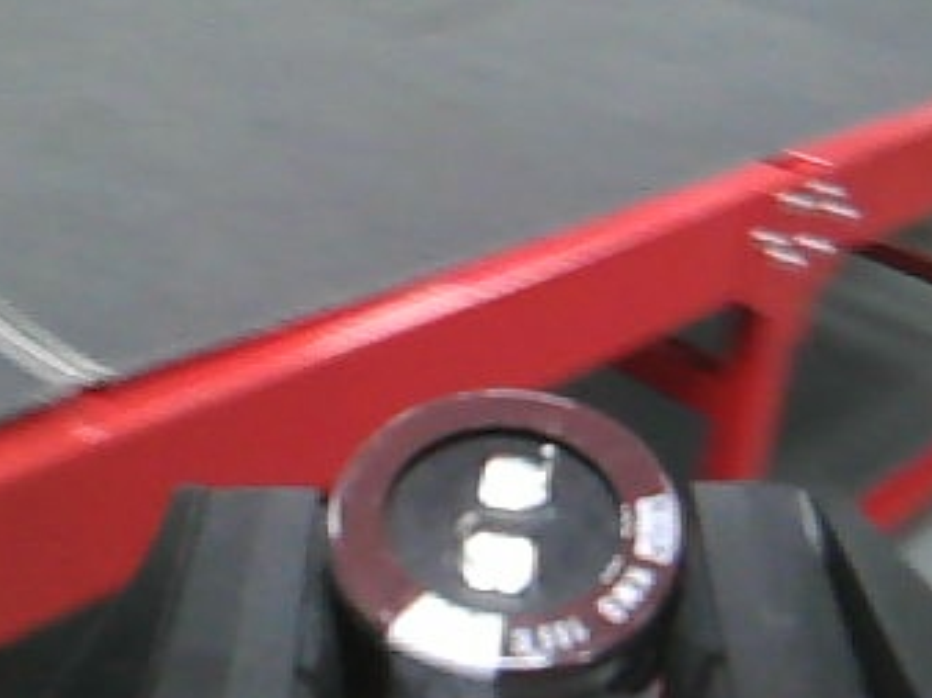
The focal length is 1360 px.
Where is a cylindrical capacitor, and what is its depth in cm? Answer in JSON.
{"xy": [505, 522], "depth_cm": 10.8}
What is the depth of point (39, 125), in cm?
91.5
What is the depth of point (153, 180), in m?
0.850
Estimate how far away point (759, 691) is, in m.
0.090
